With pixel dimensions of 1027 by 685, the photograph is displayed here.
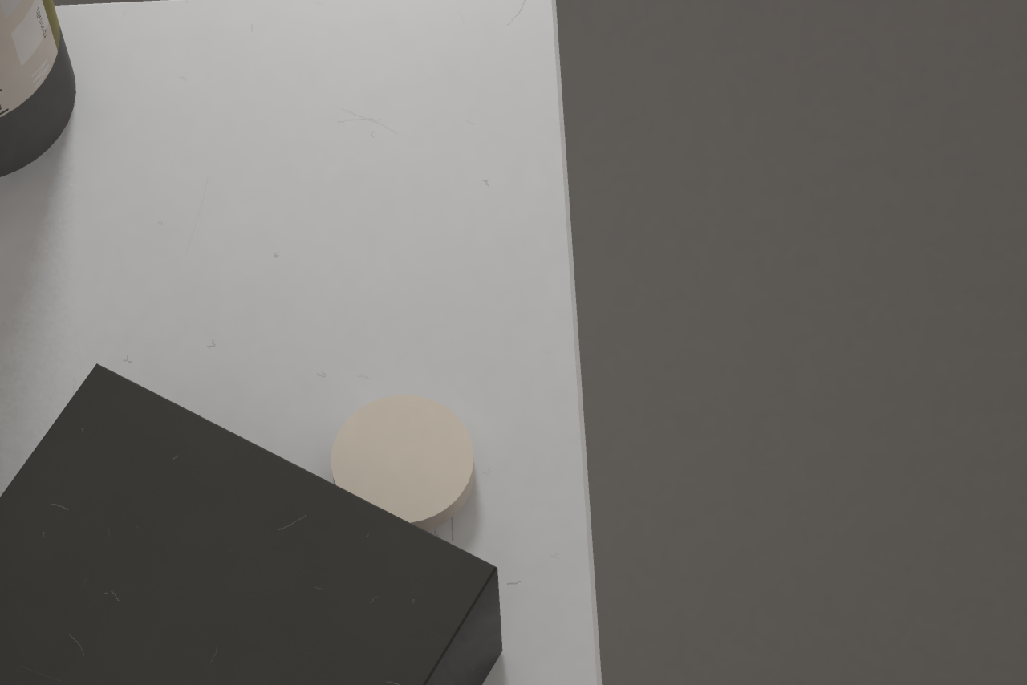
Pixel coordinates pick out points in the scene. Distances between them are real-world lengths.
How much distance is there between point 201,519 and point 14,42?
0.229 meters

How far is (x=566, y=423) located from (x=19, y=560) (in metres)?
0.230

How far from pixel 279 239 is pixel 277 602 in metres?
0.214

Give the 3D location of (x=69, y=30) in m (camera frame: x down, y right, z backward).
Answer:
(-0.137, -0.195, -1.093)

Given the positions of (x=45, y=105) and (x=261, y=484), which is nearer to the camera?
(x=261, y=484)

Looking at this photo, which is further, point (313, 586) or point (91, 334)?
point (91, 334)

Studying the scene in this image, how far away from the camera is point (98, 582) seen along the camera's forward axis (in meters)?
0.878

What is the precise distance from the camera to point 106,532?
887 millimetres

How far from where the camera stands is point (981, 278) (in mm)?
1980

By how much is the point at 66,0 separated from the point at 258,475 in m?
1.310

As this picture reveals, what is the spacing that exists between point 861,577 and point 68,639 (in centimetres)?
107.6

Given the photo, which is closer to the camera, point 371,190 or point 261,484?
point 261,484

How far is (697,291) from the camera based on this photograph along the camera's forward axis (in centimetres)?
197.9

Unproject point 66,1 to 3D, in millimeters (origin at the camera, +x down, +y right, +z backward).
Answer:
(-292, -382, -2128)

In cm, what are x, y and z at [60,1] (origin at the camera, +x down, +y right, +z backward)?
(-29.2, -38.7, -212.8)

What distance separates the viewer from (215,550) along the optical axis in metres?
0.883

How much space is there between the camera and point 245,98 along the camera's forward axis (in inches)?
42.27

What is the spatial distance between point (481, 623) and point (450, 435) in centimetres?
10.7

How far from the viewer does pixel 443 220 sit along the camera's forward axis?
3.419 feet

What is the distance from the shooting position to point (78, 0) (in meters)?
2.128

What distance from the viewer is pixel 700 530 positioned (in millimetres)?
1879
